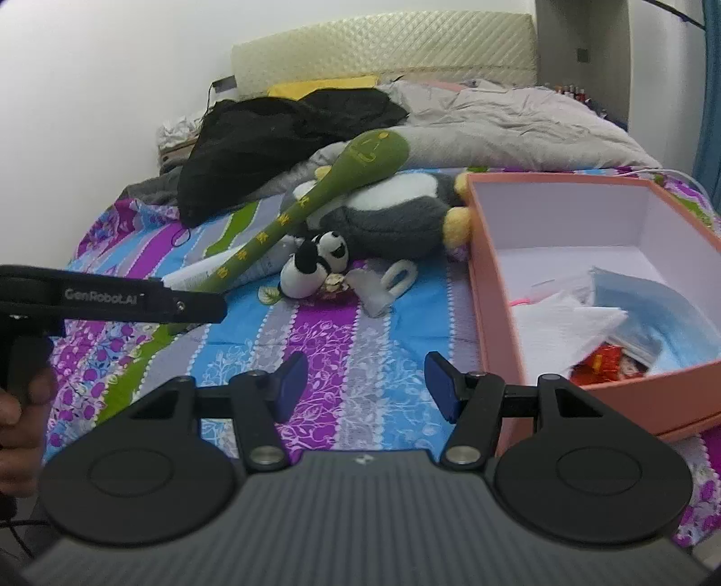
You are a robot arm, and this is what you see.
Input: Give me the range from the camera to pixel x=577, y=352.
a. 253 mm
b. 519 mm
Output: a
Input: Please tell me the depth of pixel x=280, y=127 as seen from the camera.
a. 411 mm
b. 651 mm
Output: b
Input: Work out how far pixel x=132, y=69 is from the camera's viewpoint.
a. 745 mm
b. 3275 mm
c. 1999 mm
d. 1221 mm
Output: d
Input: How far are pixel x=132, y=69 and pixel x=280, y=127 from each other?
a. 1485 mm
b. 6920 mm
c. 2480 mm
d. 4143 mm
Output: a
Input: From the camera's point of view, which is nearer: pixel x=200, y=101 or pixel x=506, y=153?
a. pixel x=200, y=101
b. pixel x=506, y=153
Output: b
